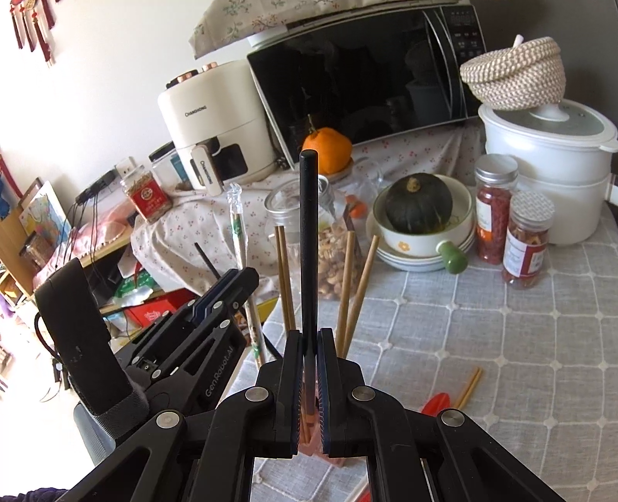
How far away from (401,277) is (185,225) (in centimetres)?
52.3

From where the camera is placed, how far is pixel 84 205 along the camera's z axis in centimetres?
84.2

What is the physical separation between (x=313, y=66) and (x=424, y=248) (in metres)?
0.37

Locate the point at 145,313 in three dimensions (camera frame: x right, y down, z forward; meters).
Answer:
(-0.639, 0.209, 0.961)

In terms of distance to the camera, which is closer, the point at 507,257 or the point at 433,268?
the point at 507,257

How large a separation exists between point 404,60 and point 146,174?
67.0 cm

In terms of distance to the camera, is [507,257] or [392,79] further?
[392,79]

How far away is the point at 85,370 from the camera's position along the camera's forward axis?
0.09 meters

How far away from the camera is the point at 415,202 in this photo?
362 millimetres

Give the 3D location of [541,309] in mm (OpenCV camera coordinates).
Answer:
(299, 64, 272)

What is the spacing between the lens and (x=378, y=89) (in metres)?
0.46

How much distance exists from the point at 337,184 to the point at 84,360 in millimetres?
426

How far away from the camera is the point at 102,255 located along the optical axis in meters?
0.74

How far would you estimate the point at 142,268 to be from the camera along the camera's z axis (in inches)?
31.65

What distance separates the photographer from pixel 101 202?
886mm

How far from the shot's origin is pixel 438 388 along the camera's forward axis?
0.881 ft

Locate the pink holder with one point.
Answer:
(311,444)

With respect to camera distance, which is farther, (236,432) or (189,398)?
(189,398)
